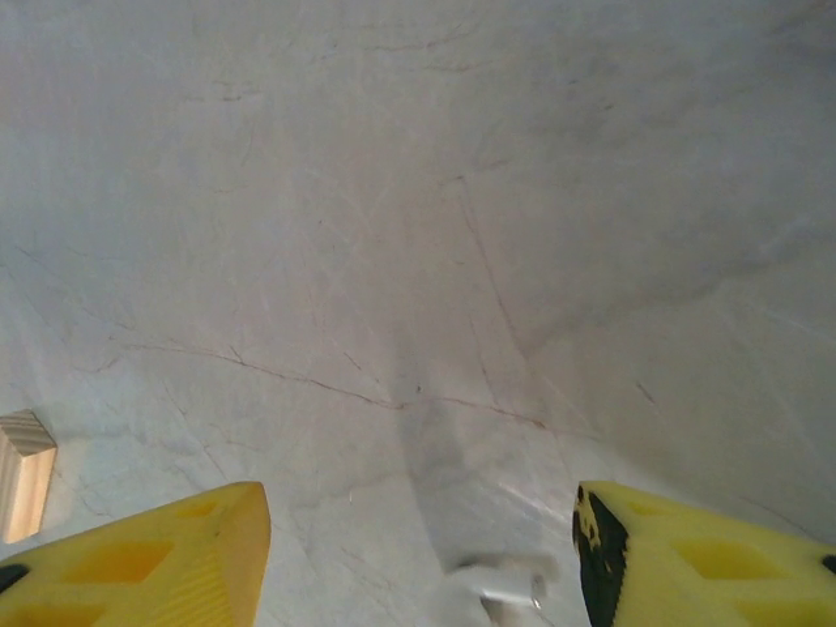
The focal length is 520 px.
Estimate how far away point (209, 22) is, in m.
0.15
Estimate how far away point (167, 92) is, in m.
0.17
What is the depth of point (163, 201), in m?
0.17
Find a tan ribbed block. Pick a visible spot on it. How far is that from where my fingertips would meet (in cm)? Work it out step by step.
Where the fingertips would meet: at (420, 508), depth ≈ 9.3 cm
Tan ribbed block: at (28, 447), depth ≈ 23.0 cm
Forward = object depth − fingertip depth = 23.0 − 9.3 = 13.7 cm
Right of the fingertips ≈ -17.5 cm
Down from the fingertips ≈ 2.5 cm
Straight-line distance = √(forward² + right² + down²) = √(13.7² + (-17.5)² + 2.5²) = 22.4 cm
